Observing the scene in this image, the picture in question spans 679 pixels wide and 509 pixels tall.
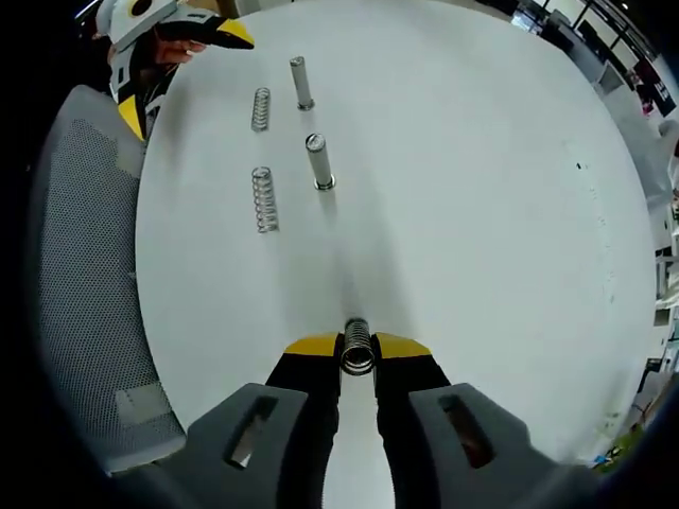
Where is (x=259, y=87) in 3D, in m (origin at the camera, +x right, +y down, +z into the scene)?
(-0.104, -0.188, 0.203)

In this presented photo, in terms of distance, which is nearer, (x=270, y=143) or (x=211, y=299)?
(x=211, y=299)

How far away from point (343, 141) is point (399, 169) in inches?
2.17

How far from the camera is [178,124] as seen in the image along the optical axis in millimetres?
194

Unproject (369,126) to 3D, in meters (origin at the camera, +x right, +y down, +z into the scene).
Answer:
(0.021, -0.112, 0.189)

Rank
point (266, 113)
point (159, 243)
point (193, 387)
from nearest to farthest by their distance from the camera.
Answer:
point (193, 387) → point (159, 243) → point (266, 113)

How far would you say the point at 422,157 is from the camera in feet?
0.60

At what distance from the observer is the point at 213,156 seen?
0.18m

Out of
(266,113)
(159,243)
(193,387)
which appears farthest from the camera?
(266,113)

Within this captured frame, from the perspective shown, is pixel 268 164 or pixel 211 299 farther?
pixel 268 164

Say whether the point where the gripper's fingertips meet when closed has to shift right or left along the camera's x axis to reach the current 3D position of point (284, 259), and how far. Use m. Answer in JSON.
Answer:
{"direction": "left", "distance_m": 0.050}

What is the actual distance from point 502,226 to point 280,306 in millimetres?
200

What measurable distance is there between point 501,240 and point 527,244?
3.8cm

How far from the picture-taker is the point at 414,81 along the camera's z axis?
210mm

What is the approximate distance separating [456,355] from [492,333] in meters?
0.04

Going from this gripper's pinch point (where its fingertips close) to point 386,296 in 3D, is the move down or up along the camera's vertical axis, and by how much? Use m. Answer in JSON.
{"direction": "up", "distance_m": 0.026}

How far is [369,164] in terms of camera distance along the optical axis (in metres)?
0.18

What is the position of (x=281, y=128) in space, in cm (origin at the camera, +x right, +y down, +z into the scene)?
(-6.2, -11.2, 18.7)

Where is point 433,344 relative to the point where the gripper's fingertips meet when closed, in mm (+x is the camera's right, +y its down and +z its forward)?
(60, 11, 21)

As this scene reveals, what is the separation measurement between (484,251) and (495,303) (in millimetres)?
46

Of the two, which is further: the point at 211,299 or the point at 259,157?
the point at 259,157

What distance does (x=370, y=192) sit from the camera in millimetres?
173

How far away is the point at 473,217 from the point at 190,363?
27.4 centimetres

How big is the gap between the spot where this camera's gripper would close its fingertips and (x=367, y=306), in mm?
35

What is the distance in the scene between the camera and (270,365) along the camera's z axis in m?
0.14

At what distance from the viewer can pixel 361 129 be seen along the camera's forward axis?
0.19m

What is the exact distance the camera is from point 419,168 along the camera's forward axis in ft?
0.59
